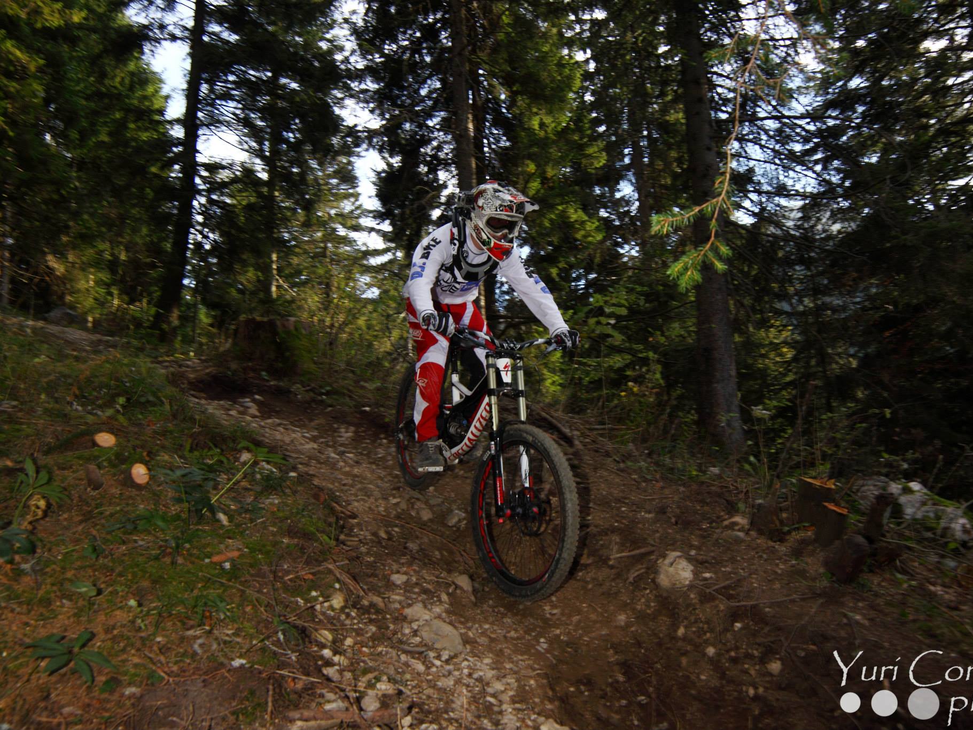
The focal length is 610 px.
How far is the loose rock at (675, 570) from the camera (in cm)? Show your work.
Endpoints: (656, 570), (694, 570)
True size ≈ 25.7 cm
Size in the image = 694 - 656 = 38 px
Depth = focal length · true size / size in the image = 610 · 25.7 / 38 = 412.6 cm
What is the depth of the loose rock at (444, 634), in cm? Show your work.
Endpoints: (422, 623), (463, 650)
True size ≈ 28.3 cm
Size in the image = √((463 - 422)² + (650 - 623)²) = 49 px
Depth = focal length · true size / size in the image = 610 · 28.3 / 49 = 352.3 cm
